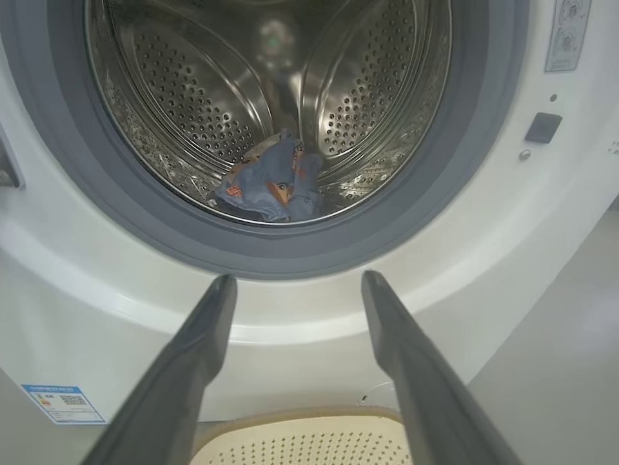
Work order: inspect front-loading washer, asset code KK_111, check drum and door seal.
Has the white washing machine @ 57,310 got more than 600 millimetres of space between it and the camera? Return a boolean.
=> false
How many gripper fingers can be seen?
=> There are two gripper fingers in view.
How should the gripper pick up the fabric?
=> Pinch a fold and lift gently.
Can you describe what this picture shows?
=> A two-fingered gripper faces an open white front-loading washing machine with a bluish patterned cloth in its metal drum and a cream perforated basket below.
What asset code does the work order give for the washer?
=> The asset code is KK_111.
